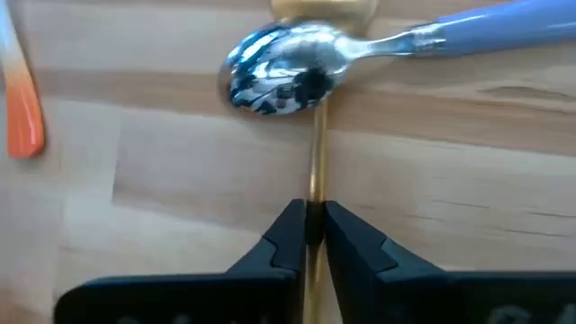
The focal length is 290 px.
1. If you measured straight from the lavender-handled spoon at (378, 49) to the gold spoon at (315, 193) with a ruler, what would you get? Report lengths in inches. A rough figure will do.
About 2 inches.
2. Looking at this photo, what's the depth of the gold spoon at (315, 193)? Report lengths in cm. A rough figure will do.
About 11 centimetres.
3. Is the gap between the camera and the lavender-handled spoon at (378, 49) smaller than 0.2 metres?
Yep.
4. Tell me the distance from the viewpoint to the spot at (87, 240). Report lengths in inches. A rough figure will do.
About 5 inches.
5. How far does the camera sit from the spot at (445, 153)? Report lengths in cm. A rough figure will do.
About 10 centimetres.
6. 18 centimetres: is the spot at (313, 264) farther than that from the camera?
Nope.
